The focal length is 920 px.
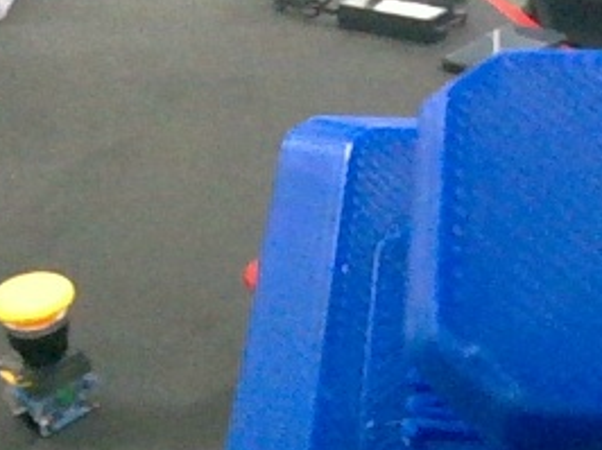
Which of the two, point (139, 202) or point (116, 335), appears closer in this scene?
point (116, 335)

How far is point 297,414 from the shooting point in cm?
6.6

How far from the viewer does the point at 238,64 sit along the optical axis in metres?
1.03

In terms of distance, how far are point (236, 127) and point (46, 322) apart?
1.423 feet

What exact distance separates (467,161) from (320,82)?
0.93 metres

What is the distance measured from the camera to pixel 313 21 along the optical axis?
1.16 meters

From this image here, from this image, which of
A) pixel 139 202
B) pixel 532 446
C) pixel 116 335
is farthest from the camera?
pixel 139 202

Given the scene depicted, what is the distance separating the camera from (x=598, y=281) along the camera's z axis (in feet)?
0.19

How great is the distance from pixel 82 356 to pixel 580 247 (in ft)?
1.53

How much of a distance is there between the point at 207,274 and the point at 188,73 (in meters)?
0.41

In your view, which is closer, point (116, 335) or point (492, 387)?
point (492, 387)

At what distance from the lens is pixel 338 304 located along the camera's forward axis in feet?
0.23

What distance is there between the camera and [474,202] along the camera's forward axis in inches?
2.44

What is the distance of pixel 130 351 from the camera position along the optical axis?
1.855 feet

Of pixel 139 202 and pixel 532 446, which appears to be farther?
pixel 139 202

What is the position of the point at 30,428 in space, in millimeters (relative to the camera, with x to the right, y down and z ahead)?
(-139, 108, 509)

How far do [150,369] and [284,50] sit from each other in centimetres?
59.8

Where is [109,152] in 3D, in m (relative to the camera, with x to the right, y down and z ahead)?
(-0.162, -0.063, 0.836)

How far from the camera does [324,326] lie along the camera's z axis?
0.225 feet

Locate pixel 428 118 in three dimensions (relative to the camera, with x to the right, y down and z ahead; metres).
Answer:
(0.009, -0.008, 0.066)

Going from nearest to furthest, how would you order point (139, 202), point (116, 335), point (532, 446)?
point (532, 446) < point (116, 335) < point (139, 202)

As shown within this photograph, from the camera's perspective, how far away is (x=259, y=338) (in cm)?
7.1
